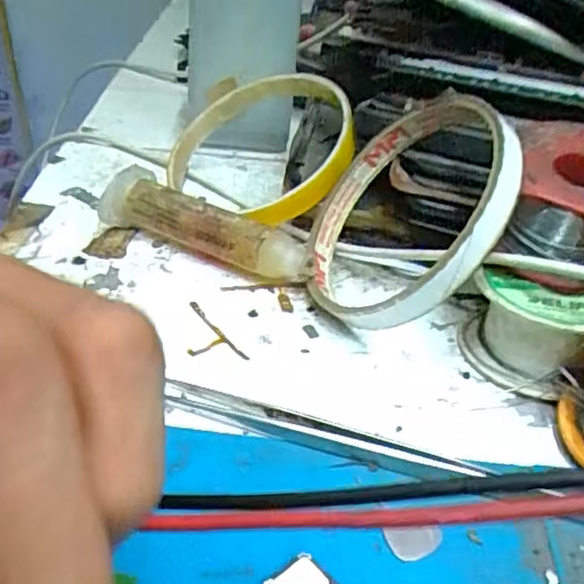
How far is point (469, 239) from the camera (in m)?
0.22
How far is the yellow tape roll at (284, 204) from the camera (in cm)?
28.9
